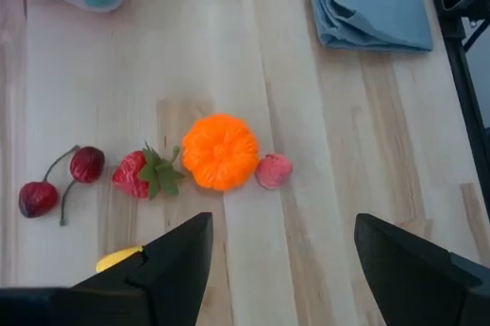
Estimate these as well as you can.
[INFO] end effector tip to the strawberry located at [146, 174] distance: 0.114 m
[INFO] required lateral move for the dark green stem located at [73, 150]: Left
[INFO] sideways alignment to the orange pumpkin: 0.034 m left
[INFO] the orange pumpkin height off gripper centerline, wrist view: 0.007 m up
